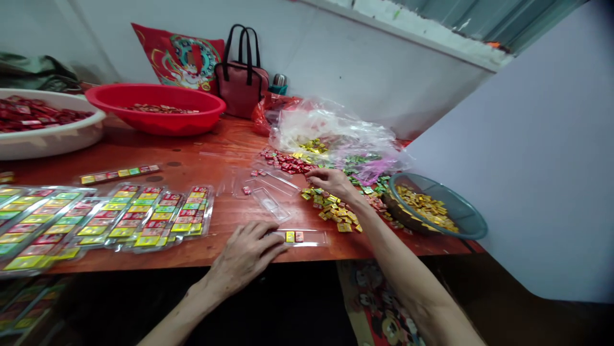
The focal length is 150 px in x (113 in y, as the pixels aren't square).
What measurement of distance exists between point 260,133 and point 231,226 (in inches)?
19.24

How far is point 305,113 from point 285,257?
1.948 feet

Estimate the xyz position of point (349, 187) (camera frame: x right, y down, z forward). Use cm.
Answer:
(10.5, 4.1, 31.9)

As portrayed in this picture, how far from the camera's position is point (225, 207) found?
0.332 m

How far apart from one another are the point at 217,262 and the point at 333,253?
8.51 inches

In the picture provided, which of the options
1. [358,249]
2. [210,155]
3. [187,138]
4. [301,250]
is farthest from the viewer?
[187,138]

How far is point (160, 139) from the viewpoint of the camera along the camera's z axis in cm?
47.7

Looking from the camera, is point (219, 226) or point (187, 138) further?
point (187, 138)

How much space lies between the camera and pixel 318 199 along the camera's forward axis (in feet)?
1.356

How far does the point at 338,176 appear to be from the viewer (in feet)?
1.104

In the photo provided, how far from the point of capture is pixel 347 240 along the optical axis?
342 millimetres

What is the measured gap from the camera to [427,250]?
1.246 ft

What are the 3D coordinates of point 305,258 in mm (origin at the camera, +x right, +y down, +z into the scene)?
(10, 218, 290)

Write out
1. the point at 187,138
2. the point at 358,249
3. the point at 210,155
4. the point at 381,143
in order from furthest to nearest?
the point at 381,143 → the point at 187,138 → the point at 210,155 → the point at 358,249

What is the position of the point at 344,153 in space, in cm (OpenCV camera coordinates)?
(16.5, -9.7, 56.1)

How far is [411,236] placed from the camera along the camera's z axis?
0.396 m

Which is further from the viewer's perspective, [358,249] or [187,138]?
[187,138]

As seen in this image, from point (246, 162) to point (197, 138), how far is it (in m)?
0.236

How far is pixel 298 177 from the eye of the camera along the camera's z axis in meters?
0.467

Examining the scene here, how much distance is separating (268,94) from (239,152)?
1.233 feet

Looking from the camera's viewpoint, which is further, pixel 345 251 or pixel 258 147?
pixel 258 147

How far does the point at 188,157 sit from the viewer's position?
0.437 metres

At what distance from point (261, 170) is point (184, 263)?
0.299 meters
